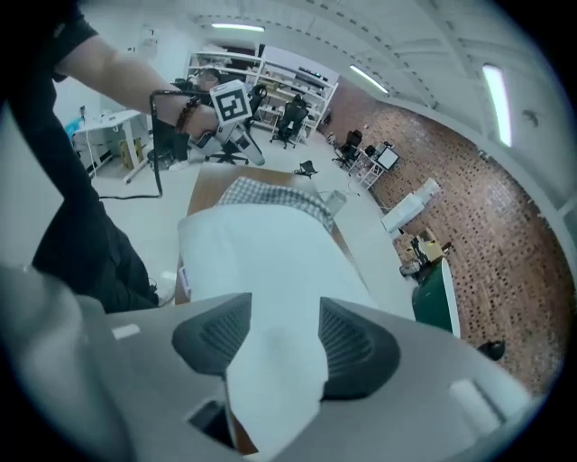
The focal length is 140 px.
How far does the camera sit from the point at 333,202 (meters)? Around 1.802 meters.
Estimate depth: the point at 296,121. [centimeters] Around 251.2 centimeters.
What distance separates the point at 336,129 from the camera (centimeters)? Around 485.9 centimeters.
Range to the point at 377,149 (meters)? Around 2.661 meters.
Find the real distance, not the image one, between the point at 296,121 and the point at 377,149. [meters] Around 1.994 meters.
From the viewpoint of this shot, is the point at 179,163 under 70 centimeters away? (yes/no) No.
